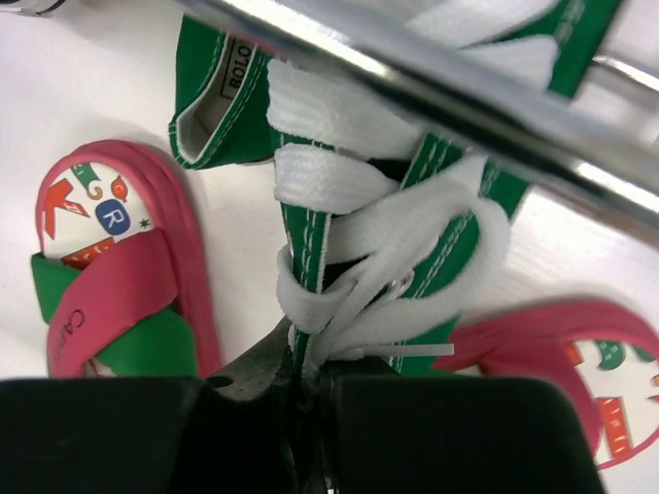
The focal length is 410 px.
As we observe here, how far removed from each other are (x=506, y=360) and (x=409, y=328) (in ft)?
0.479

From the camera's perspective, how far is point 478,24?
70 mm

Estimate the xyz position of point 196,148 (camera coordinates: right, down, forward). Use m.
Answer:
(-0.050, -0.037, 0.150)

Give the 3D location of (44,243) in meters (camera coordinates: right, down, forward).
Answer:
(-0.184, -0.004, 0.259)

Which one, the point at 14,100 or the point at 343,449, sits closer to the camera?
the point at 343,449

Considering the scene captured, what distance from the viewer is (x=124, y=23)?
24.1 centimetres

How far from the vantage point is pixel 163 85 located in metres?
0.248

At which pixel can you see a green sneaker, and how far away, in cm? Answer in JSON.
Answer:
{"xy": [443, 196], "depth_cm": 8.1}

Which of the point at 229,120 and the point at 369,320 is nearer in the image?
the point at 369,320

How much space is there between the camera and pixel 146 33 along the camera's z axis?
0.240 meters

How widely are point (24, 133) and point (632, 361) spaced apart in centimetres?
39.8

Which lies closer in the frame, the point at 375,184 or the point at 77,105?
the point at 375,184

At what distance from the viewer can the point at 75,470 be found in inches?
1.18

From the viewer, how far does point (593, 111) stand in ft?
0.698

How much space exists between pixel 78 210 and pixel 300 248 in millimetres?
223

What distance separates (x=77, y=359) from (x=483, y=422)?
0.236 m

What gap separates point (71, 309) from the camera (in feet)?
0.698

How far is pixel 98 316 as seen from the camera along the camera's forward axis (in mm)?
208
